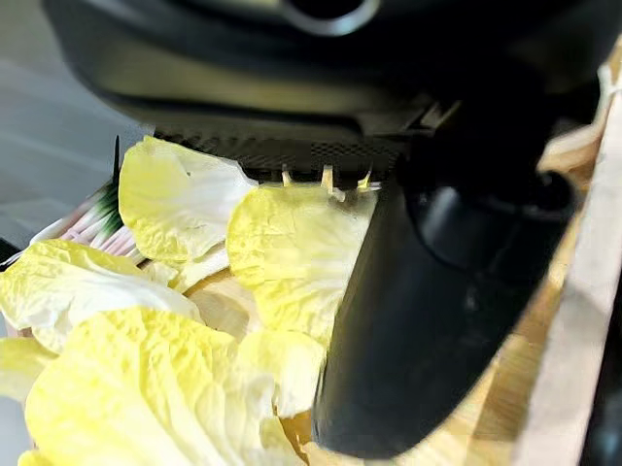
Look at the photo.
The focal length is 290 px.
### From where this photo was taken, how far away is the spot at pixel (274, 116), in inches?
Roughly 2.1 inches.

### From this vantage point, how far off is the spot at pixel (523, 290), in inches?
Close to 2.2 inches.

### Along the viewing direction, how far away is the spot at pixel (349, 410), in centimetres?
8.3 centimetres from the camera.

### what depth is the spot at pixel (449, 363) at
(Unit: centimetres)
It's roughly 6.4 centimetres from the lens.

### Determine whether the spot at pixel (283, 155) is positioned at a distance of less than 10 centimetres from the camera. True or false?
True

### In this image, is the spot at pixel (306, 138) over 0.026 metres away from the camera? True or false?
True

